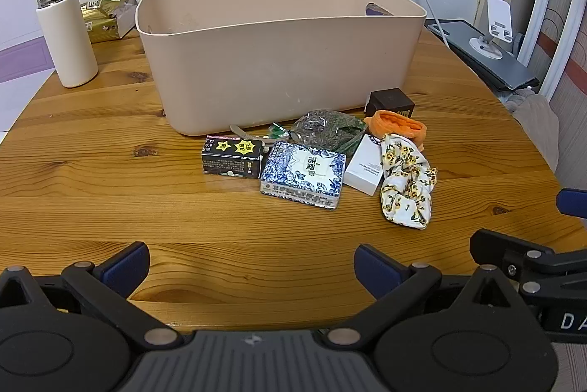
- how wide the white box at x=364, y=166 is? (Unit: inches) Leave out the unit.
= 1.2
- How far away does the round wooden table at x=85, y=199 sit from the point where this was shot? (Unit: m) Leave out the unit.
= 0.262
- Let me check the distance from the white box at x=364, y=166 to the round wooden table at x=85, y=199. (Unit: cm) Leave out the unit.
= 25.6
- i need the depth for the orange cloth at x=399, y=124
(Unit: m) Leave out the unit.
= 0.288
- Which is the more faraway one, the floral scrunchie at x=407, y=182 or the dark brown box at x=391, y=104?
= dark brown box
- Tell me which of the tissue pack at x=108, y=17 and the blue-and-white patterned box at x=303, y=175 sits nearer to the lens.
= blue-and-white patterned box
